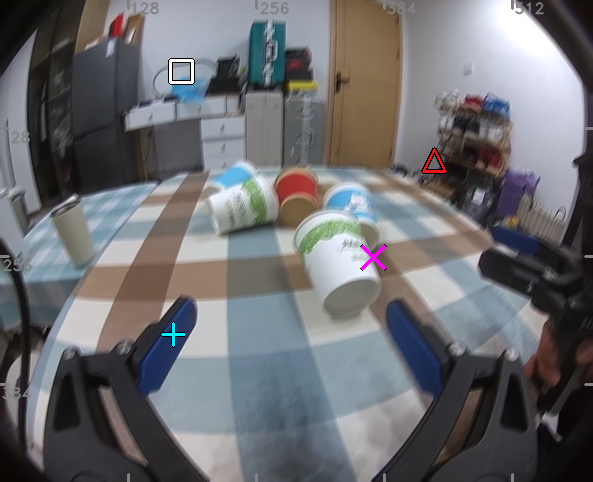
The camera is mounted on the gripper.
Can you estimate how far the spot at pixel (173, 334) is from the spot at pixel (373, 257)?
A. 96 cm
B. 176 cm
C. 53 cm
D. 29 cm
D
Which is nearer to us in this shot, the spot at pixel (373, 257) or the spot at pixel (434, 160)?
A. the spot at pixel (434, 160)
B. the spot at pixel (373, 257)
B
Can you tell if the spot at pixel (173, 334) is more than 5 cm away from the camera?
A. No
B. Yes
B
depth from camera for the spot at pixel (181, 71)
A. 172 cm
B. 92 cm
A
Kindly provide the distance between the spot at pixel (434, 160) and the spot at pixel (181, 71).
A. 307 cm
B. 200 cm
A
